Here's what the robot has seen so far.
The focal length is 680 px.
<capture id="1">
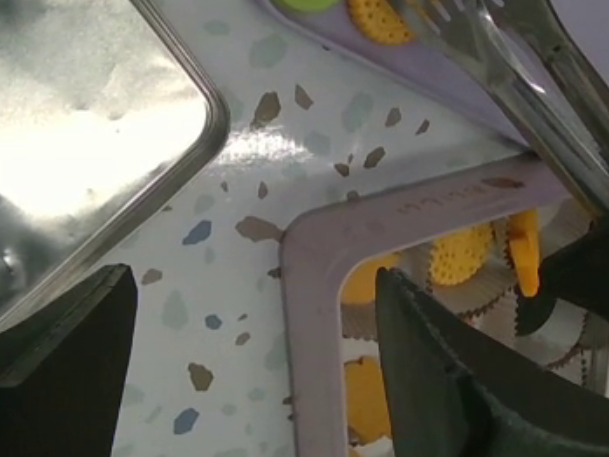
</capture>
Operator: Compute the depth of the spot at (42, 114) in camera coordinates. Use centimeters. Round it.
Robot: 27 cm
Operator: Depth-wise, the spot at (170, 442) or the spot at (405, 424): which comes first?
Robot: the spot at (405, 424)
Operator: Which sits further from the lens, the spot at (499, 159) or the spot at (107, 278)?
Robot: the spot at (499, 159)
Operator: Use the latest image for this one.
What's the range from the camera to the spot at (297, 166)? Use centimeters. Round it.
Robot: 33 cm
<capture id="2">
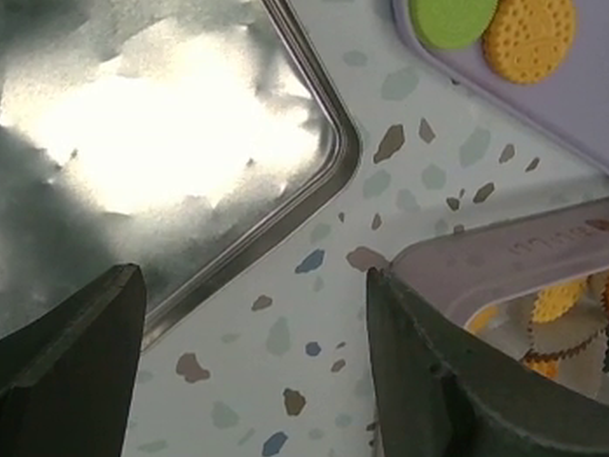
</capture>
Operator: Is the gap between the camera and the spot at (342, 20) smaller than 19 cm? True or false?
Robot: false
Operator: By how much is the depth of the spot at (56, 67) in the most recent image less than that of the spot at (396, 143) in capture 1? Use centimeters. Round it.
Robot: 12 cm
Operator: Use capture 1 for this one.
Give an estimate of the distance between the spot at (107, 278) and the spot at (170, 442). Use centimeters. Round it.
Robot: 25 cm
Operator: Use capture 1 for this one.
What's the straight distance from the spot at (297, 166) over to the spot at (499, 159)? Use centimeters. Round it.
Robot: 13 cm
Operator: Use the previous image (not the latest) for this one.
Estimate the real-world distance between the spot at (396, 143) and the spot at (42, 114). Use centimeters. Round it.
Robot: 18 cm
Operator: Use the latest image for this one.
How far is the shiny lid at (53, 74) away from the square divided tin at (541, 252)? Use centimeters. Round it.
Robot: 24 cm
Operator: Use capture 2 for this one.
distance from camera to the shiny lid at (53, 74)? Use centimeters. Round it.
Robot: 23 cm
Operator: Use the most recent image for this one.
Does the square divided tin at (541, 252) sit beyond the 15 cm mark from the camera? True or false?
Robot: true
